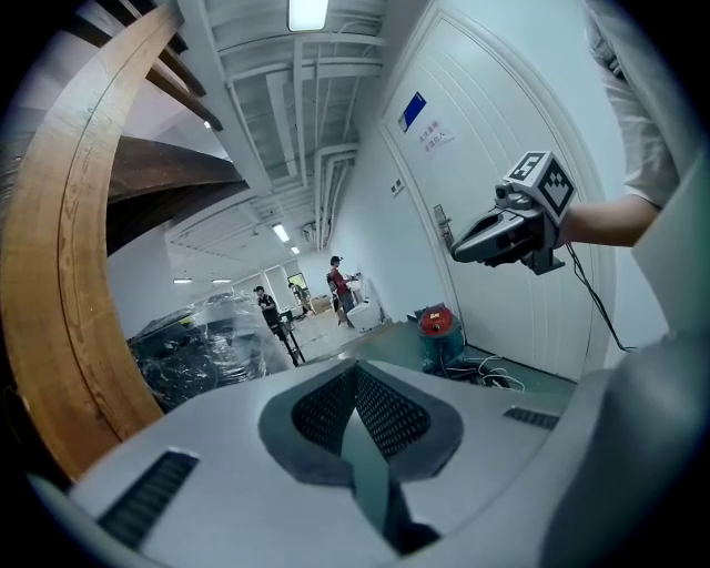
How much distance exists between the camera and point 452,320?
44.07 inches

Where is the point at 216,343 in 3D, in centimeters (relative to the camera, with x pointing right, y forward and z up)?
(-50.2, 47.8, -22.8)

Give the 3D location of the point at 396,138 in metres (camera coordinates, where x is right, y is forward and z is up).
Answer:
(0.311, 1.050, 1.105)

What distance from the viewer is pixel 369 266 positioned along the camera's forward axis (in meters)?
3.006

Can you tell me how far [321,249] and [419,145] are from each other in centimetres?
386.9

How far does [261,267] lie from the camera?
4458mm

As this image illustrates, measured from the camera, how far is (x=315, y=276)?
4515mm

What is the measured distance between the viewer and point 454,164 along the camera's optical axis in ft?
2.526

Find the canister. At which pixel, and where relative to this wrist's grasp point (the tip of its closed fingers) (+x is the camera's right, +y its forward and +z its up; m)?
[437,322], offset (0.563, 0.983, -0.244)

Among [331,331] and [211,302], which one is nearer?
[211,302]

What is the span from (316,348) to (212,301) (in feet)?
9.431

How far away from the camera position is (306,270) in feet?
14.646

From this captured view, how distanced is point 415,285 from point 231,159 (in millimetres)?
2280

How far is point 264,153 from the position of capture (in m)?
1.536

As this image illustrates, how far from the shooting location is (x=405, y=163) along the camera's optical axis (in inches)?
44.29

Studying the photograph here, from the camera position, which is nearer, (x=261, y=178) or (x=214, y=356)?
(x=214, y=356)

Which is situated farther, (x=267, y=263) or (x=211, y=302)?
(x=267, y=263)

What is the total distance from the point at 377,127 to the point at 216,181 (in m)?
1.364
